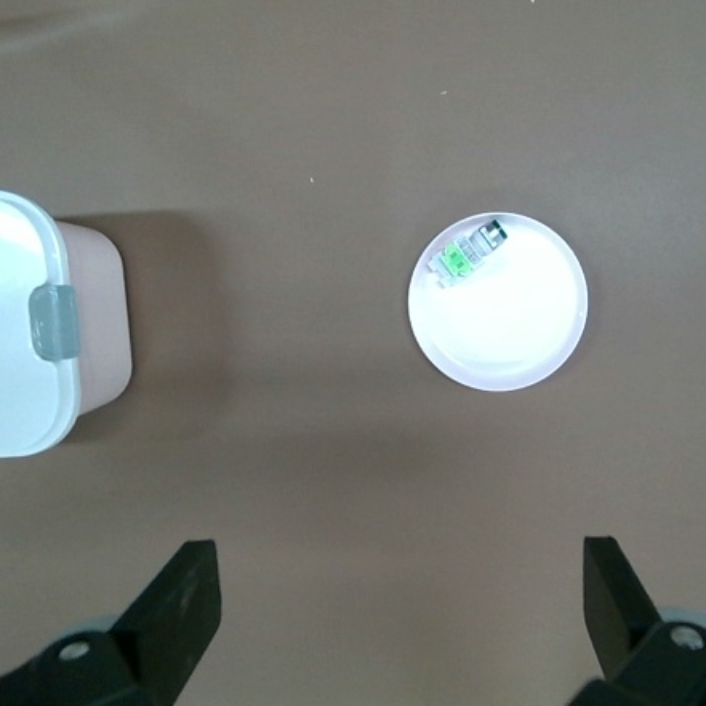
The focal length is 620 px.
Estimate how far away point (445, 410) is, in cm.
67.4
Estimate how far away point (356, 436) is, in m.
0.685
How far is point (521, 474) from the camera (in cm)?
67.2
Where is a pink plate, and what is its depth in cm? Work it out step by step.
Pixel: (503, 330)
Edges: (435, 238), (561, 365)
Span in the image = sqrt((561 - 435)^2 + (365 - 238)^2) = 179 px
Actual span: about 18.6 cm
Depth = focal length * actual span / span in the image = 620 * 18.6 / 179 = 64.4 cm
